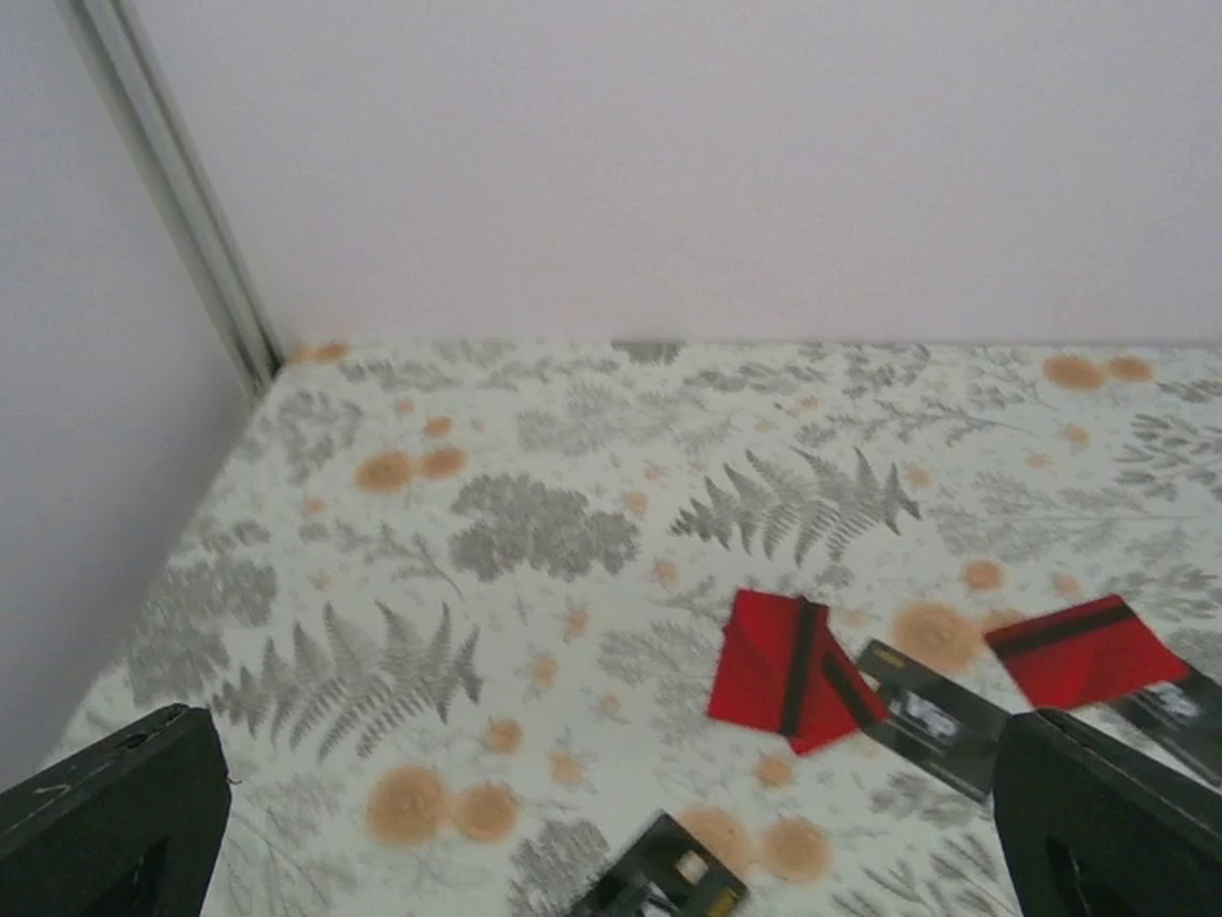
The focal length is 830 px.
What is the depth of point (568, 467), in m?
0.563
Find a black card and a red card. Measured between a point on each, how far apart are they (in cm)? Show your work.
Black card: pixel (940, 730), depth: about 41.0 cm
Red card: pixel (1079, 654), depth: about 43.3 cm
Offset across the image: about 9.0 cm
Depth offset = 43.3 - 41.0 = 2.3 cm
Straight-line distance = sqrt(offset across the image^2 + depth offset^2) = sqrt(9.0^2 + 2.3^2) = 9.3 cm
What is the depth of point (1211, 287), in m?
0.566
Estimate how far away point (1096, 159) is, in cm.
51.0
